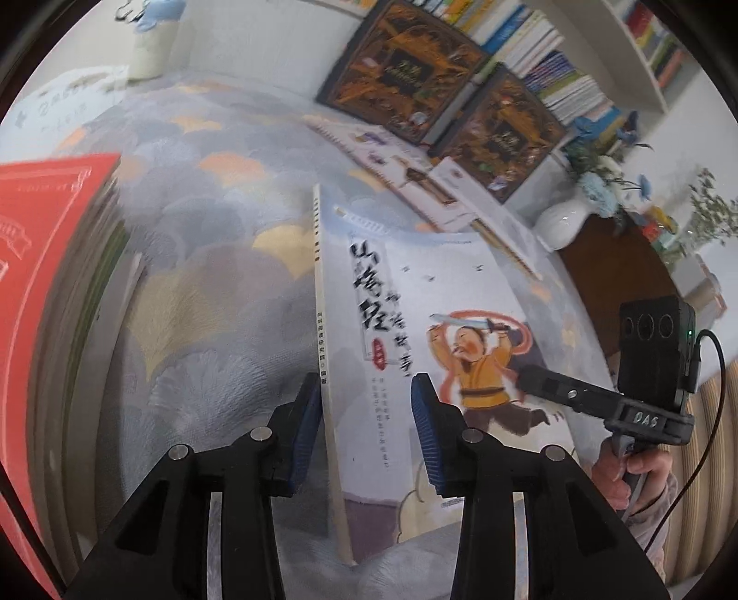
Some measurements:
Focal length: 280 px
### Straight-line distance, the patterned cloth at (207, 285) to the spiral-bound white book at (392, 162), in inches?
10.9 inches.

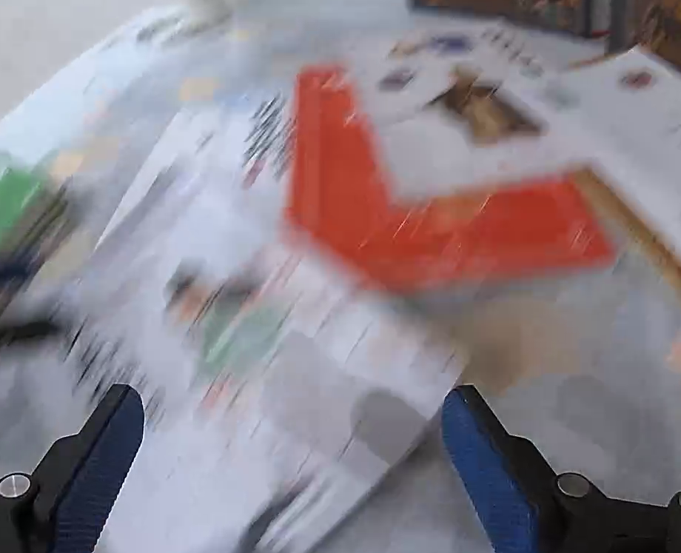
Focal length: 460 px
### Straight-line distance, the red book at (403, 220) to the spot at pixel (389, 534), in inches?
5.8 inches.

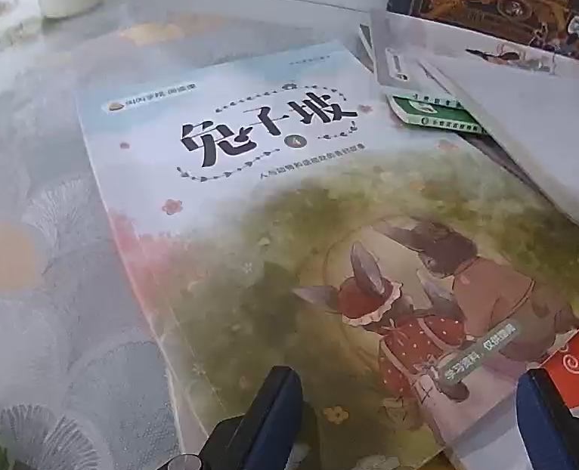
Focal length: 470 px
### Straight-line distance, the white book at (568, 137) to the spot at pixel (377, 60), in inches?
4.7 inches.

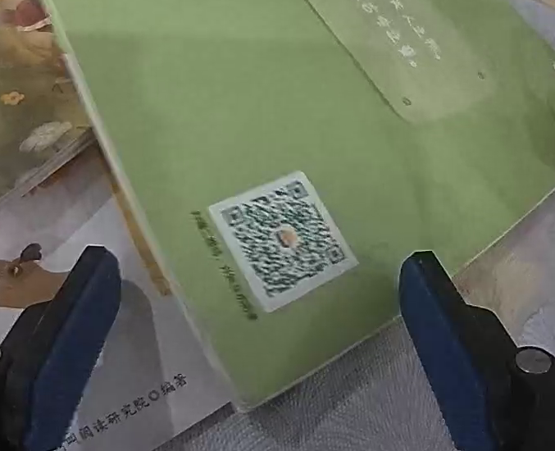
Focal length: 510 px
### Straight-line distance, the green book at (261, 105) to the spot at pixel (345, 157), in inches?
1.1 inches.

